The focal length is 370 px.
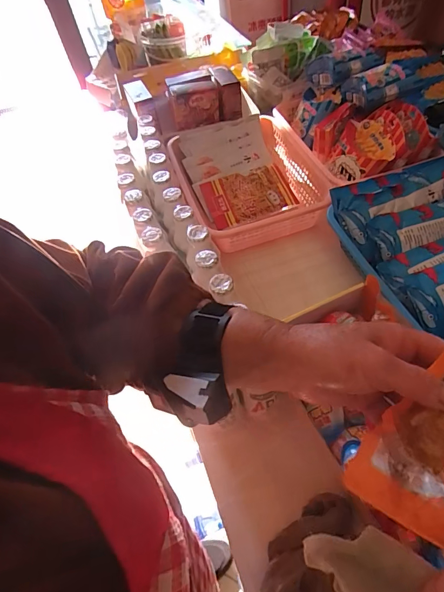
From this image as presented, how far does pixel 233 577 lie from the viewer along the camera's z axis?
1059mm

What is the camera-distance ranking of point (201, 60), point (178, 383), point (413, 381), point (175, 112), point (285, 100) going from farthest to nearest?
point (201, 60), point (285, 100), point (175, 112), point (178, 383), point (413, 381)

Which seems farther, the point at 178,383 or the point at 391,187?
the point at 391,187

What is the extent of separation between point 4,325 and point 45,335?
28mm

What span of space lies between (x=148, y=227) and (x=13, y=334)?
322mm

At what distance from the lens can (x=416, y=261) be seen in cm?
52.9

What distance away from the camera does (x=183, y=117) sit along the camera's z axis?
76.1cm

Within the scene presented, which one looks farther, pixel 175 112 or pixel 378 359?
pixel 175 112

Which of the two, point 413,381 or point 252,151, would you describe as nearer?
point 413,381

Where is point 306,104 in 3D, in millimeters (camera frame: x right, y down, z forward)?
(181, -406, 756)

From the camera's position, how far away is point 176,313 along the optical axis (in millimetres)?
315

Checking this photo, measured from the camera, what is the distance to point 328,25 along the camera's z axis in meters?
1.036

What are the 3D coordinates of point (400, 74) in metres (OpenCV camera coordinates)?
(0.338, -0.418, 0.657)

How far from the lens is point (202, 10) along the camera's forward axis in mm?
1509

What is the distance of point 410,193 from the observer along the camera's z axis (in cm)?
56.4

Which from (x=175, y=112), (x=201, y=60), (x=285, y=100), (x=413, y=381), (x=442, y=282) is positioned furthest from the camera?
(x=201, y=60)

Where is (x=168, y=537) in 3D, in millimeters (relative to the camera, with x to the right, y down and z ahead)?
(-33, 154, 253)

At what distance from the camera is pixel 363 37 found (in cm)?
95.0

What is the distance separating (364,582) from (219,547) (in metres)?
0.973

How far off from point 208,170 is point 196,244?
30.8 centimetres

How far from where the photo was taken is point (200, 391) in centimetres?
28.0

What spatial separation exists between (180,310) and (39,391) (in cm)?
11.8

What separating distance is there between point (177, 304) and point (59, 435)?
12.7 cm
